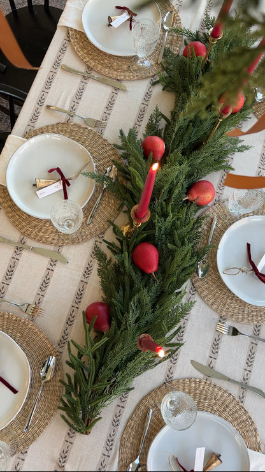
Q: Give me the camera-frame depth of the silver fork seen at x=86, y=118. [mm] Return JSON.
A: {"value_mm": 1949}
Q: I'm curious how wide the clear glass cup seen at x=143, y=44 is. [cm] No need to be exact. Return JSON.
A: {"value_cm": 7}
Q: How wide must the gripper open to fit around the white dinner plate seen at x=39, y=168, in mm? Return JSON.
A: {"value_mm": 256}
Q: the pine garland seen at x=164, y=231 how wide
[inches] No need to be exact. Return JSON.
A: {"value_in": 10}
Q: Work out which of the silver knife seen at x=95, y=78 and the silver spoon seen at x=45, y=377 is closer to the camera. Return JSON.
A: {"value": "silver spoon"}
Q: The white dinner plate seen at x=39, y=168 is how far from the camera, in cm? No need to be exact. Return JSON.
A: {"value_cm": 187}
